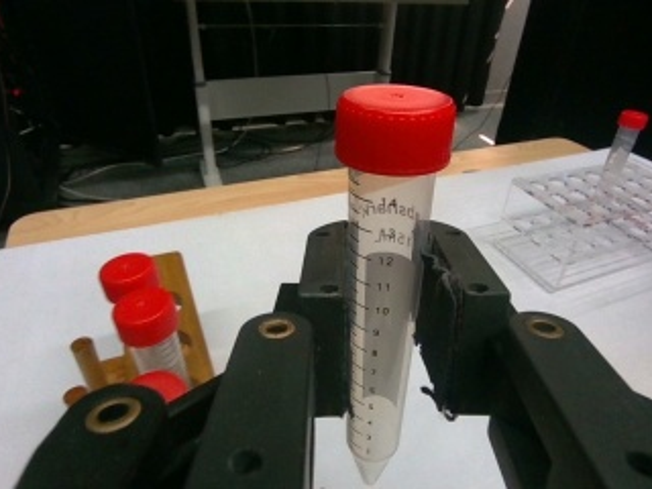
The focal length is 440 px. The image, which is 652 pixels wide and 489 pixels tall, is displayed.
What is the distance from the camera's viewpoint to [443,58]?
2.415 m

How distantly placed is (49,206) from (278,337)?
167.2 centimetres

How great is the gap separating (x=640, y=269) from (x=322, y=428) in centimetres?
34.1

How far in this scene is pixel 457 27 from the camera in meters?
2.343

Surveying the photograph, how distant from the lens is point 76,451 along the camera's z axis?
0.170 ft

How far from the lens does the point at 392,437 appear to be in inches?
4.23

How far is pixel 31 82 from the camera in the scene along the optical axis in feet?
5.689

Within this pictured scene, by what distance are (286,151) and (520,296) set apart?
182.3cm

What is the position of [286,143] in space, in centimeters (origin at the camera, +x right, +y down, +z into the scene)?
(-19.1, -49.0, 216.4)

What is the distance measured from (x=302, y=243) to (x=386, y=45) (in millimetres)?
1573

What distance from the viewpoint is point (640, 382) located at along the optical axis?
0.976 ft

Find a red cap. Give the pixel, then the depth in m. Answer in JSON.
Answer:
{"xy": [396, 133], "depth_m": 0.069}

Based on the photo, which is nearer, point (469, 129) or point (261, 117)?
point (261, 117)

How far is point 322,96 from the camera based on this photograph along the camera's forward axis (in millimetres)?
1894

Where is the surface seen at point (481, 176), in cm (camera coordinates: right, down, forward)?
(19.8, -8.7, 55.4)

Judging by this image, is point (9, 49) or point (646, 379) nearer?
point (646, 379)

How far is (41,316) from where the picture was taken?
0.331m
